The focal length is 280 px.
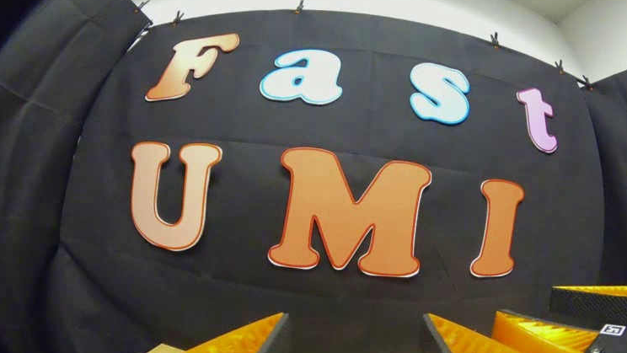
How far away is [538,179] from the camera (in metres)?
0.603

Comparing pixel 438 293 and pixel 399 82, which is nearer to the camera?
pixel 438 293

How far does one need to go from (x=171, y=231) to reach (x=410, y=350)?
74.5cm

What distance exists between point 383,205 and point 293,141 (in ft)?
0.929

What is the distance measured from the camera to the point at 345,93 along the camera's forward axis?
0.684m

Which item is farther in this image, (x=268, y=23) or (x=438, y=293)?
(x=268, y=23)

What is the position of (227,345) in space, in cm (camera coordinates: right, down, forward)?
(-3.9, 7.7, 8.7)

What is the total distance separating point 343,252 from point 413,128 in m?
0.396

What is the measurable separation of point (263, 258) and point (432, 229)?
42.0 centimetres

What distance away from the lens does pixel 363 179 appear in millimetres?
629

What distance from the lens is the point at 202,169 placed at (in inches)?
25.98

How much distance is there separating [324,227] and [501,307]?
22.81 inches

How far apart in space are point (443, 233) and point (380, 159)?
10.12 inches

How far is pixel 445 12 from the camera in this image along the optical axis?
29.99 inches

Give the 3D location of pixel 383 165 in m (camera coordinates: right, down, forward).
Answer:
(0.169, -0.032, 0.639)

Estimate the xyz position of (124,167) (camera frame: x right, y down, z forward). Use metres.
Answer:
(-0.566, -0.050, 0.661)

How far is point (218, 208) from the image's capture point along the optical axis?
2.127 feet

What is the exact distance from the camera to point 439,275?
55.8 centimetres

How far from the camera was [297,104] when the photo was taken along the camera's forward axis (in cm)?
68.7

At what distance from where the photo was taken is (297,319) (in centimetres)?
60.4
